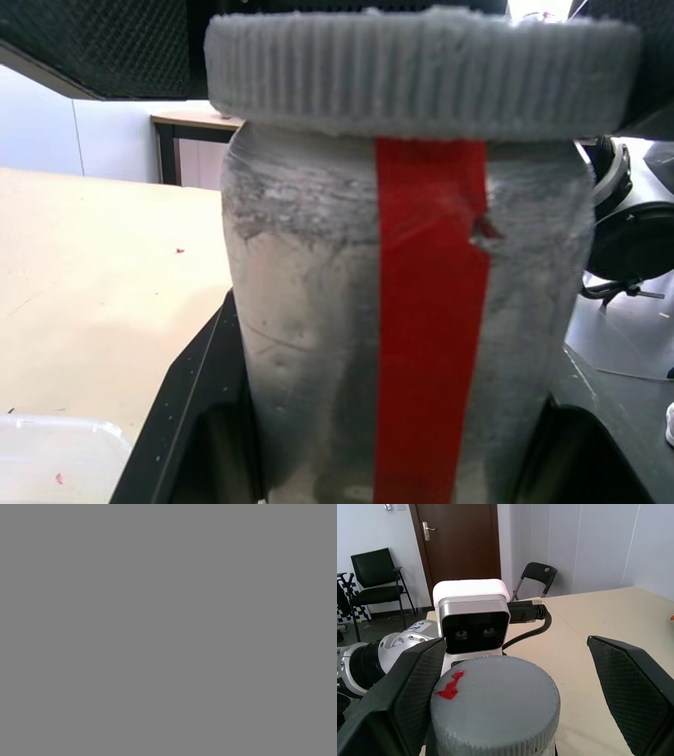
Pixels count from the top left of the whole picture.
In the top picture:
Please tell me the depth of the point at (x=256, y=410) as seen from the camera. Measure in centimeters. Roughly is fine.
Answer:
6 cm
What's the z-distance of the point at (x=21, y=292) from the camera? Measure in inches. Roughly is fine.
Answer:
14 in
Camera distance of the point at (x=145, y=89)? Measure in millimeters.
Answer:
61 mm
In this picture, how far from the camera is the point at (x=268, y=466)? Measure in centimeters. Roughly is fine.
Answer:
7 cm
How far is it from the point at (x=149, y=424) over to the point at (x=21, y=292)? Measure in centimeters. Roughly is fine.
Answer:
40 cm
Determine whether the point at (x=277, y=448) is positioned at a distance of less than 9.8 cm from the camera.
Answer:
Yes
